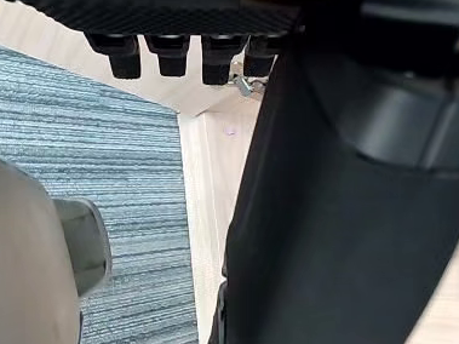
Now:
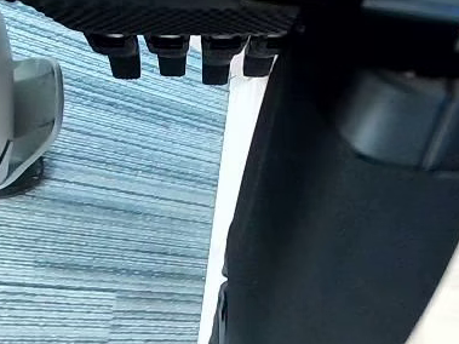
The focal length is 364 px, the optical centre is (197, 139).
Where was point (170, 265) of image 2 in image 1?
[159, 321]
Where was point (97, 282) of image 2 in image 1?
out of view
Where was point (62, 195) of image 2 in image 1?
hidden
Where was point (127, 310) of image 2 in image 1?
out of view
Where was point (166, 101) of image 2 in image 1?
[119, 152]
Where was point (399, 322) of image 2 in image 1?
on the gripper
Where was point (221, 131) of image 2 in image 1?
[179, 169]
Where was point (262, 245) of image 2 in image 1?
on the gripper
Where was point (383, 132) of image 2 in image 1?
on the gripper
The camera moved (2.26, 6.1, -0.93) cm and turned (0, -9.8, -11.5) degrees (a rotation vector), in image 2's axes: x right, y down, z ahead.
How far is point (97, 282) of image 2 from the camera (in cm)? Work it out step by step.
In image 1: out of view, so can't triangulate
Depth ≈ 45.6 cm
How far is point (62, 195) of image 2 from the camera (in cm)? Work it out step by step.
In image 1: hidden, so can't triangulate
Depth ≈ 45.6 cm
